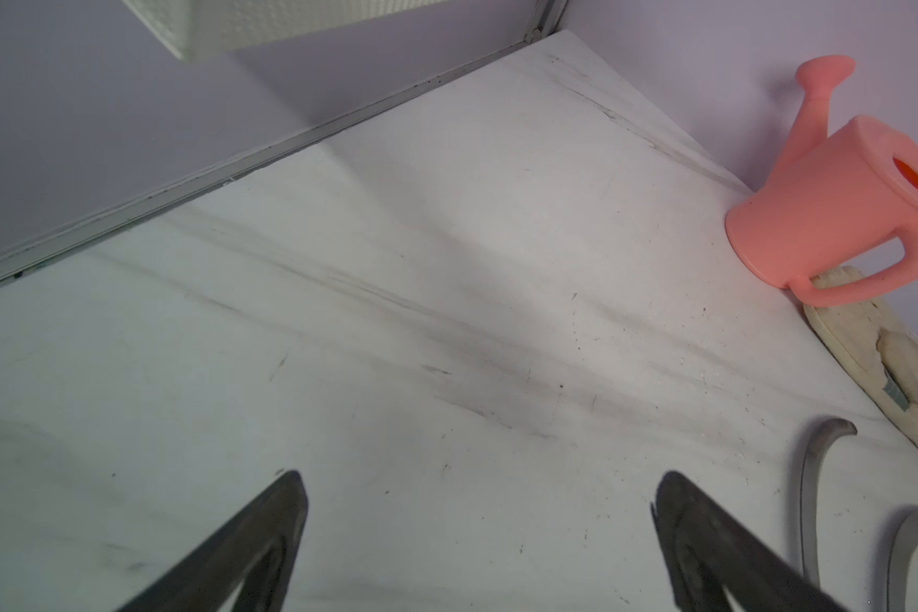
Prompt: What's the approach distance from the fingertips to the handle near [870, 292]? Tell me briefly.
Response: About 19.6 centimetres, forward only.

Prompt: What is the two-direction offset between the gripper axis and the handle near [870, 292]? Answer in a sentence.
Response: Go 31.3 centimetres right and 4.4 centimetres down.

